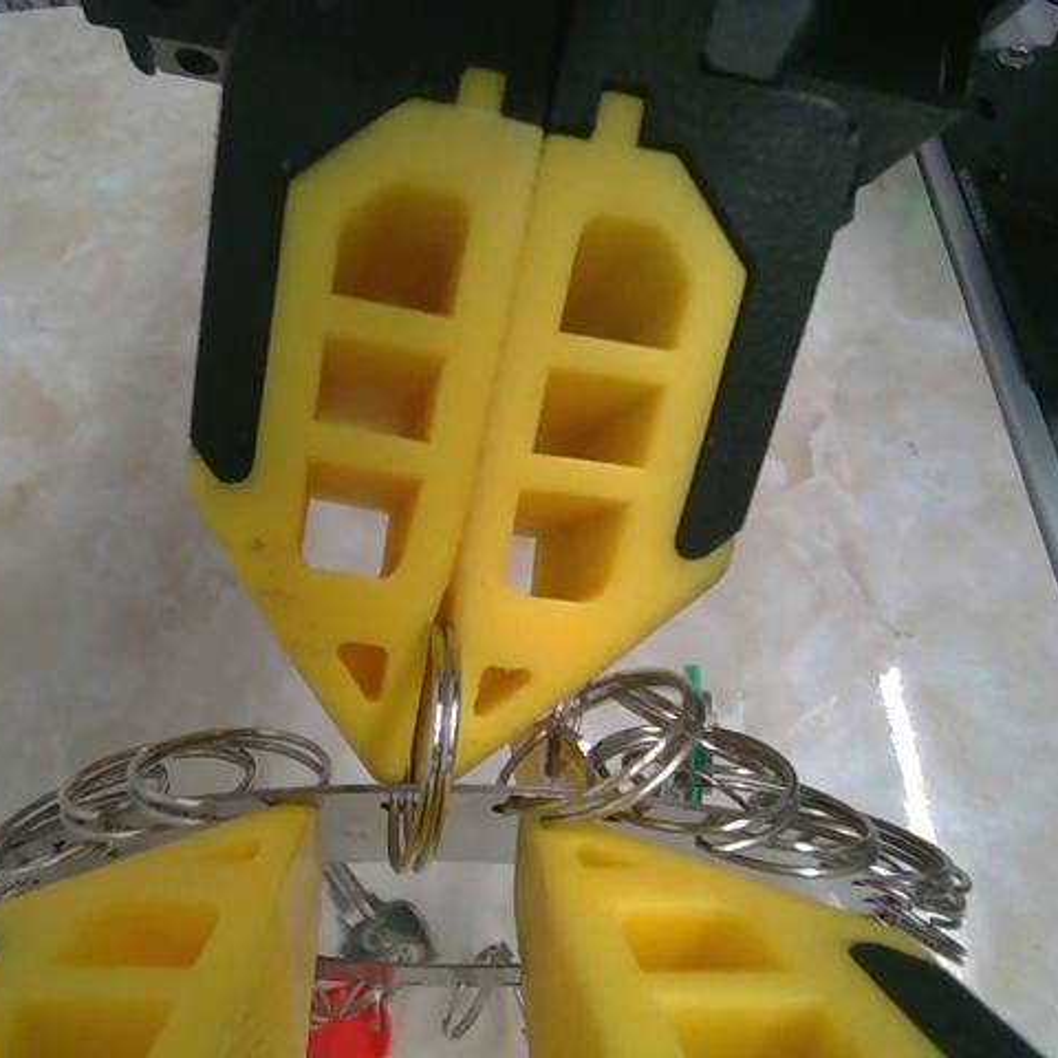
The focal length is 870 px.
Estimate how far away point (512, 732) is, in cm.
8.5
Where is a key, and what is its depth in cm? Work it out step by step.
Location: (386, 931)
Endpoints: (340, 920), (411, 906)
Apparent span = sqrt((411 - 340)**2 + (920 - 906)**2) = 72 px
True span ~ 2.0 cm
Depth = focal length * true span / apparent span = 870 * 2.0 / 72 = 24.2 cm
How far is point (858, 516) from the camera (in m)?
0.283
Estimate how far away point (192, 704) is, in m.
0.280
